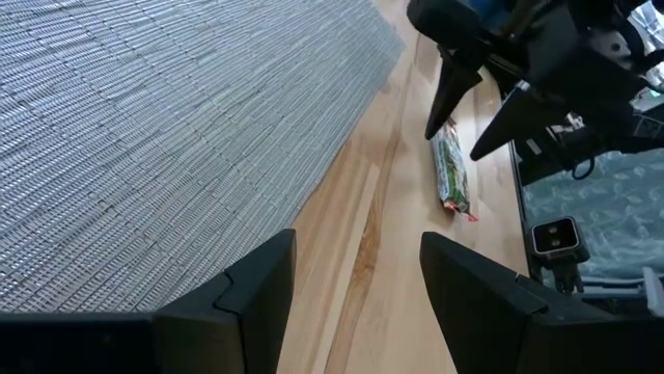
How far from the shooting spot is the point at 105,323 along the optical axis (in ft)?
0.11

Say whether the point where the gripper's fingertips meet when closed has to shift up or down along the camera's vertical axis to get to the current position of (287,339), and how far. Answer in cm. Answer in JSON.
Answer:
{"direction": "down", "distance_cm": 4.7}

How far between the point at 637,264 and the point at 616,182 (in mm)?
475

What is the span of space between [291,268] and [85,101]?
115 mm

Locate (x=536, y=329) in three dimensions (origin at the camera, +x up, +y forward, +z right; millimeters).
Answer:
(-24, 57, 35)

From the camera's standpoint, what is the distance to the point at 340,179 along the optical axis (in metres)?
0.22

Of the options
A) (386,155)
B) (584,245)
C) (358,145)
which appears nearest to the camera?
(358,145)

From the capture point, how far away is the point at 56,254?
0.359ft

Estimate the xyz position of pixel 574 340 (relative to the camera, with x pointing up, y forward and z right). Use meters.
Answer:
(-0.022, 0.050, 0.036)

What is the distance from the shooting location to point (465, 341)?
0.08 m

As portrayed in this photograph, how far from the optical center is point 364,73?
1.010 ft

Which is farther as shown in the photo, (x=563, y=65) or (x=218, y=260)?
(x=563, y=65)

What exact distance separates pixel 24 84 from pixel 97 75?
0.084 ft

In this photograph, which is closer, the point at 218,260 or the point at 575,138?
the point at 218,260

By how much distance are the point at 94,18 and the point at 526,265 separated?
416 millimetres

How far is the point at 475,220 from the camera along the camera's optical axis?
326 mm

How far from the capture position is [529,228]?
397 millimetres

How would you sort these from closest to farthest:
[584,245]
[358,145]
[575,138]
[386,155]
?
[358,145] < [386,155] < [584,245] < [575,138]

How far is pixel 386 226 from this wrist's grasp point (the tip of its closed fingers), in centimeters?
12.4

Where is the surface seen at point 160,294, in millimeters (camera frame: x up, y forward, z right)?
(-39, 124, -65)

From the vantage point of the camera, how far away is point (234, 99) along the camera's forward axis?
190 mm

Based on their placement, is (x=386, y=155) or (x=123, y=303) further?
(x=386, y=155)

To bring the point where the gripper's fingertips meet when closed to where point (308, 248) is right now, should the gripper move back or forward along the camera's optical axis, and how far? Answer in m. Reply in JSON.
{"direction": "forward", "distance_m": 0.069}

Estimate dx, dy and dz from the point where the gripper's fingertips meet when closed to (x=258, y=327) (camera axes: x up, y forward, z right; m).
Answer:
(-0.009, -0.041, -0.026)

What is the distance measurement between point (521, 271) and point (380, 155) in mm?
211

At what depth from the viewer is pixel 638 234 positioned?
1.61m

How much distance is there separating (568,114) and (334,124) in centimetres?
18.4
